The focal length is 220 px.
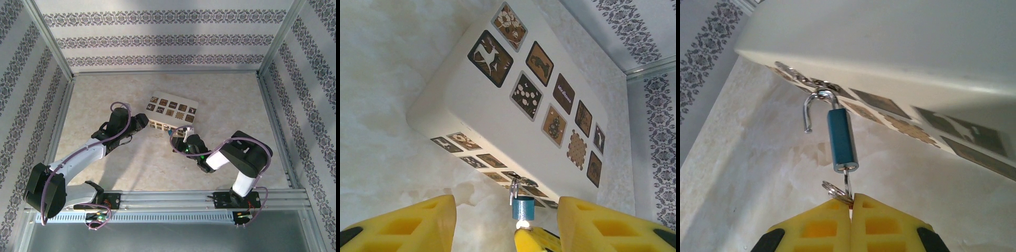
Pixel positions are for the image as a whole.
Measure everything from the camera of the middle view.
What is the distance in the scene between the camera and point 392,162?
196mm

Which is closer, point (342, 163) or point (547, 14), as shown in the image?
point (342, 163)

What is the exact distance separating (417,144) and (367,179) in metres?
0.053

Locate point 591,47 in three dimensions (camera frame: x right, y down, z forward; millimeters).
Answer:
(220, -207, 568)

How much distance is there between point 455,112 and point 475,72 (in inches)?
1.59

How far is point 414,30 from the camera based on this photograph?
0.758 ft

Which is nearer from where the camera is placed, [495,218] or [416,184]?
[416,184]

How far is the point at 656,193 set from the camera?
645mm

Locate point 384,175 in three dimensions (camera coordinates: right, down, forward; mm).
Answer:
(-111, 45, 190)

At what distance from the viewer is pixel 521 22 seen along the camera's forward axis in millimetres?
222

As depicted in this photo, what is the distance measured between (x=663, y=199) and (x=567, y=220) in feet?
2.374

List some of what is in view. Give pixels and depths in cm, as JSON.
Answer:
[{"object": "padlock", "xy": [524, 209], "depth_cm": 23.2}]

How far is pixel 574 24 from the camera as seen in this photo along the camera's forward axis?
514 millimetres

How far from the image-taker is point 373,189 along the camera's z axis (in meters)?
0.182

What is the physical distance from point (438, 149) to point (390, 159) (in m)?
0.048

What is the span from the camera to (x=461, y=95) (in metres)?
0.159

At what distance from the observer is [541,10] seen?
1.377 ft

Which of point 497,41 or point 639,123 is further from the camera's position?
point 639,123
